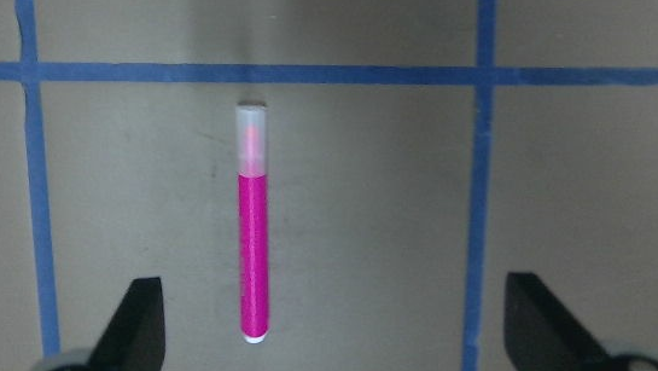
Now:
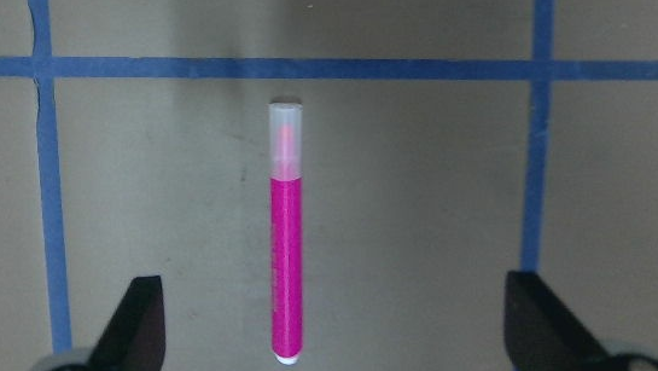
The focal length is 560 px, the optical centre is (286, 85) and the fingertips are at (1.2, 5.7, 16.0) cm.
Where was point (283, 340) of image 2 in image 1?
[250, 322]
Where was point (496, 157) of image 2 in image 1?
[445, 156]
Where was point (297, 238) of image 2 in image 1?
[263, 229]
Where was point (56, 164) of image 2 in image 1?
[42, 161]
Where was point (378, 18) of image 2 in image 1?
[335, 28]
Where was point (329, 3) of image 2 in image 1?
[289, 14]
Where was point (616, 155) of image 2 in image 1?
[552, 153]
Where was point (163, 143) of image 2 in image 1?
[140, 142]
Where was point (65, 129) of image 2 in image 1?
[51, 129]
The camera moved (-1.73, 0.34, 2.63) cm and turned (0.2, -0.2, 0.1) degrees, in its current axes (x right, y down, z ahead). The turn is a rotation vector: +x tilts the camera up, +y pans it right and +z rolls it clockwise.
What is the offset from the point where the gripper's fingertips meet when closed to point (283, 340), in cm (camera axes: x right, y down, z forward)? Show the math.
Match in image 1: (250, 322)
Lens distortion: small
Without the rotation = (250, 322) rotated by (-0.2, 0.2, -0.1) degrees = (252, 324)
Shift in x = 252 − 283 = -31 px
Pixels from centre = 252 − 286 = -34 px
Depth = (focal length × move right − pixels from centre × move ahead) ÷ shift = (560 × (-1.73) − (-34) × 2.63) ÷ (-31) = (-968.8 − (-89.42)) ÷ (-31) = -879.38 ÷ (-31) = 28.4 cm
Right of the camera = (x − centre x) × depth ÷ focal length = (283 − 286) × 28.4 ÷ 560 = -0.2 cm
Down from the camera = (y − centre y) × depth ÷ focal length = (340 − 85) × 28.4 ÷ 560 = 12.9 cm
Offset = (right, down, depth) − fingertips = (-0.2, 12.9, 28.4) − (1.2, 5.7, 16.0) = (-1.4, 7.2, 12.4) cm
Between the fingers? no
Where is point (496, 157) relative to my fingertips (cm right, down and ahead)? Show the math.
Match in image 1: (445, 156)
Lens distortion: small
Without the rotation = (445, 156) rotated by (-0.2, 0.2, -0.1) degrees = (447, 158)
Shift in x = 447 − 496 = -49 px
Pixels from centre = 447 − 286 = 161 px
Depth = (focal length × move right − pixels from centre × move ahead) ÷ shift = (560 × (-1.73) − 161 × 2.63) ÷ (-49) = (-968.8 − 423.43) ÷ (-49) = -1392.23 ÷ (-49) = 28.4 cm
Right of the camera = (x − centre x) × depth ÷ focal length = (496 − 286) × 28.4 ÷ 560 = 10.7 cm
Down from the camera = (y − centre y) × depth ÷ focal length = (157 − 85) × 28.4 ÷ 560 = 3.7 cm
Offset = (right, down, depth) − fingertips = (10.7, 3.7, 28.4) − (1.2, 5.7, 16.0) = (9.5, -2.0, 12.4) cm
Between the fingers? no
